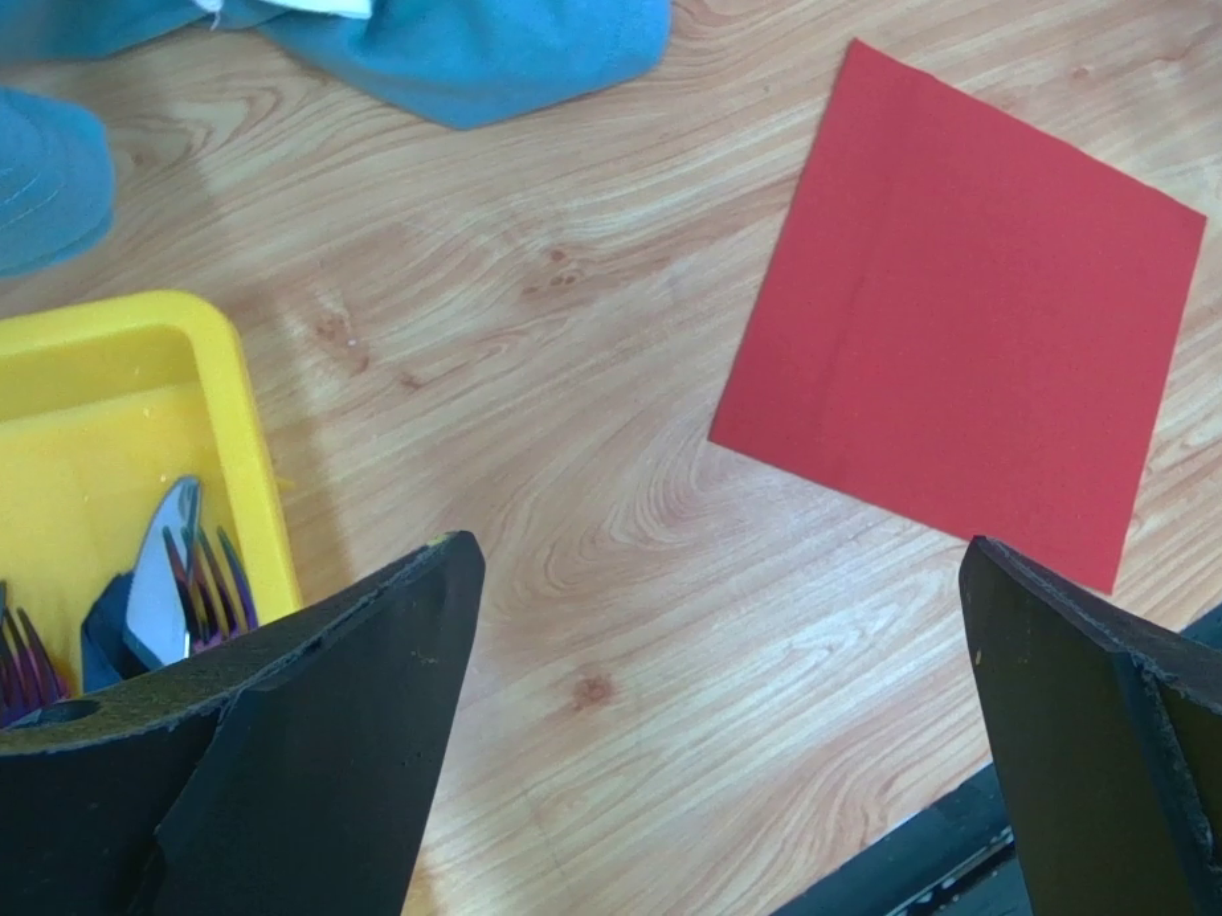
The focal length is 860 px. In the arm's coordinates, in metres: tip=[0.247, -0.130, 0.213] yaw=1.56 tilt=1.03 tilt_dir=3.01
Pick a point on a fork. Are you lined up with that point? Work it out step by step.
Fork: at (220, 613)
Going straight down, the gripper lands at: (617, 565)
Offset right in the image ≈ -0.141 m
Offset up in the image ≈ -0.020 m
Image right, in the arm's axes = (cos(yaw), sin(yaw)) = (cos(1.56), sin(1.56)) = (0.011, 1.000)
Image up, in the arm's axes = (-sin(yaw), cos(yaw)) = (-1.000, 0.011)
Move = offset right * image right + offset up * image up = -0.141 * (0.011, 1.000) + (-0.020) * (-1.000, 0.011) = (0.018, -0.141) m
Target = tip + move = (0.247, -0.130) + (0.018, -0.141) = (0.265, -0.271) m
Length of the move = sqrt(0.018^2 + (-0.141)^2) = 0.142 m
Lined up (within 0.02 m)? 0.142 >= 0.02, so no
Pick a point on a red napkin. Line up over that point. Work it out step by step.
Red napkin: at (944, 384)
Going straight down, the gripper lands at: (617, 565)
Offset right in the image ≈ 0.144 m
Offset up in the image ≈ 0.083 m
Image right, in the arm's axes = (cos(yaw), sin(yaw)) = (cos(1.56), sin(1.56)) = (0.011, 1.000)
Image up, in the arm's axes = (-sin(yaw), cos(yaw)) = (-1.000, 0.011)
Move = offset right * image right + offset up * image up = 0.144 * (0.011, 1.000) + 0.083 * (-1.000, 0.011) = (-0.081, 0.145) m
Target = tip + move = (0.247, -0.130) + (-0.081, 0.145) = (0.166, 0.015) m
Length of the move = sqrt((-0.081)^2 + 0.145^2) = 0.166 m
Already lined up (within 0.02 m)? 0.166 >= 0.02, so no
